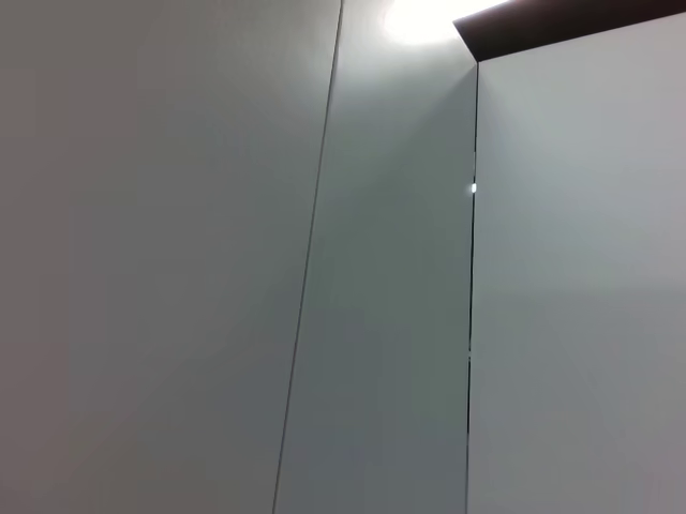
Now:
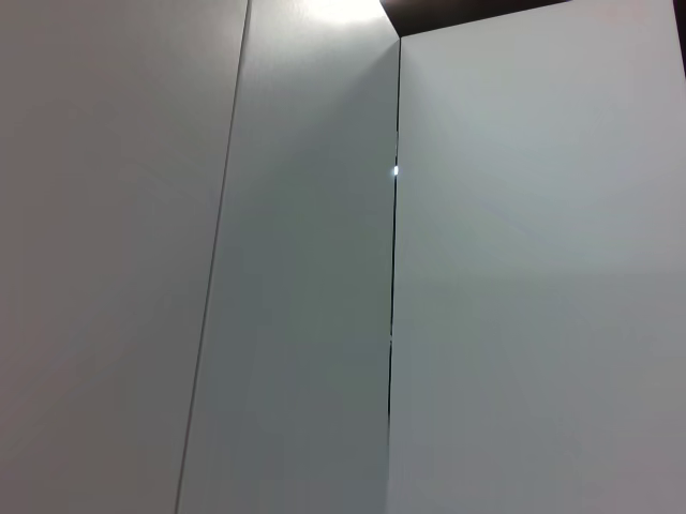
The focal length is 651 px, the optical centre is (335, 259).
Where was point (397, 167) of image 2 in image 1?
[474, 185]
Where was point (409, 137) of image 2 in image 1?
[486, 157]
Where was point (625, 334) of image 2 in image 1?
out of view
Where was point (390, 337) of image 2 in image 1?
[468, 348]
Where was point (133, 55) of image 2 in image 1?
[238, 96]
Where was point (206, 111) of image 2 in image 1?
[298, 141]
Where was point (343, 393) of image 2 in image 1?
[422, 398]
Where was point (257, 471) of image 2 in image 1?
[343, 462]
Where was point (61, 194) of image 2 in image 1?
[183, 215]
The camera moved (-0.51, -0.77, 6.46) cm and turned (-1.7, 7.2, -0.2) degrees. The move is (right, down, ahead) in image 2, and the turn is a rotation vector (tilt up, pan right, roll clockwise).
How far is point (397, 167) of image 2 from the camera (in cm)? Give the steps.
Match in image 1: (474, 185)
Lens distortion: small
Corrected for the turn = (474, 185) rotated by (1.7, -7.2, 0.2) degrees = (391, 167)
Parallax in x = 391 − 397 = -6 px, too small to triangulate
Estimated depth ≈ 103.7 cm
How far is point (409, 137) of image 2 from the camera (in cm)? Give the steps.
Match in image 1: (486, 157)
Lens distortion: small
Corrected for the turn = (486, 157) rotated by (1.7, -7.2, 0.2) degrees = (403, 140)
Parallax in x = 403 − 409 = -6 px, too small to triangulate
Estimated depth ≈ 104.8 cm
